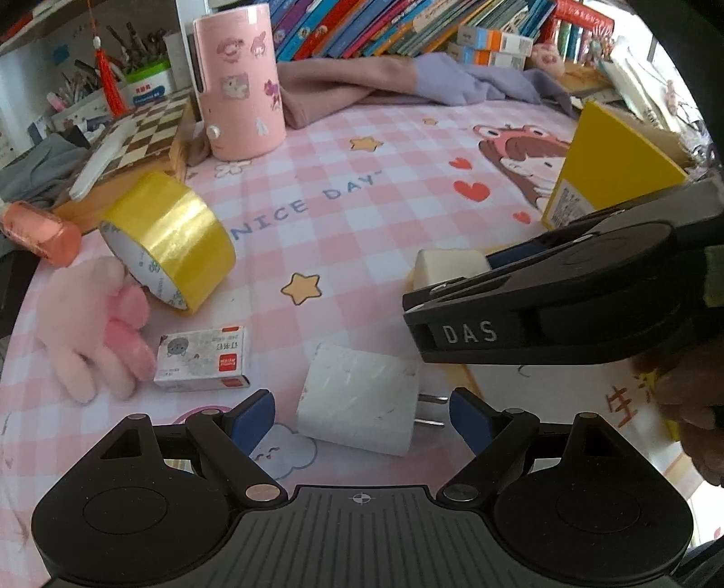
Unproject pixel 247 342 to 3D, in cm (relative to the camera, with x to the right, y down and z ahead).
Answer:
(-6.4, 1.6, 17.8)

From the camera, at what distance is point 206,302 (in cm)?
20.3

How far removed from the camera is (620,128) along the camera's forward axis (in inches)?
5.67

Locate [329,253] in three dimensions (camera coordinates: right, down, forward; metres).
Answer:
(-0.024, -0.040, 0.228)

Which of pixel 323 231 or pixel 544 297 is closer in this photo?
pixel 544 297

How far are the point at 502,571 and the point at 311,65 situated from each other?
49.5 cm

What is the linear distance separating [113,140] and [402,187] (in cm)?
32.9

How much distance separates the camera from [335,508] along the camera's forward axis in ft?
0.18

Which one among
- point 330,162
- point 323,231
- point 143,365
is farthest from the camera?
point 330,162

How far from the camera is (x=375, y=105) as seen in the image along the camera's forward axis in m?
0.40

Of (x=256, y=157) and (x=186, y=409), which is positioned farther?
(x=256, y=157)

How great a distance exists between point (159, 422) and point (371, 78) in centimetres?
43.3

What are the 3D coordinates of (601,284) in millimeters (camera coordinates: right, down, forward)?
(56, -7, 65)

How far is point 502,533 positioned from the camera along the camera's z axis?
0.05m

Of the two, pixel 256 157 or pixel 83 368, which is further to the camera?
pixel 256 157

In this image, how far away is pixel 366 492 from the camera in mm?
60

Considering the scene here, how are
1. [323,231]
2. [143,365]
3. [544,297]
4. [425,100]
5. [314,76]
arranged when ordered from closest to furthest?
[544,297], [143,365], [323,231], [314,76], [425,100]

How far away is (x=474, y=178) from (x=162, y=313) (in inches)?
11.20

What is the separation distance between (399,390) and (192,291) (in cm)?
12.0

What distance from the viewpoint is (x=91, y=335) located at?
16.4cm

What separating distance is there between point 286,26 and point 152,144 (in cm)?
31.2

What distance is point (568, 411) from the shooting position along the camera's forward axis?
160 mm

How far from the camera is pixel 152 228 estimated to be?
142 millimetres
